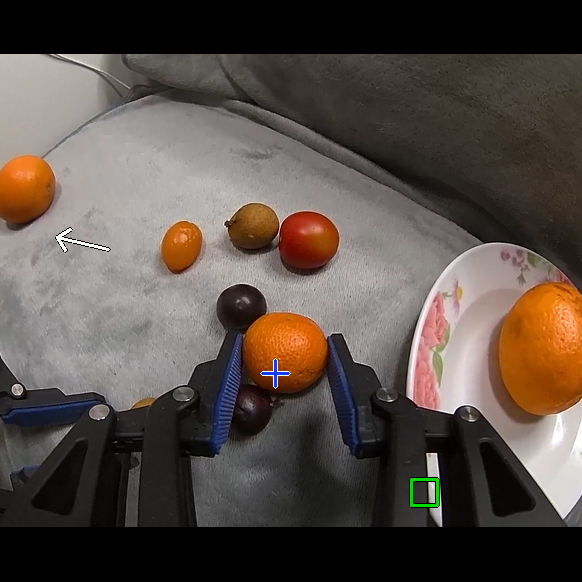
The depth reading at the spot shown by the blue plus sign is 107mm.
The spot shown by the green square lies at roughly 45mm from the camera.
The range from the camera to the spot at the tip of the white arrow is 165mm.
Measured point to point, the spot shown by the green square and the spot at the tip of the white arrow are 258mm apart.
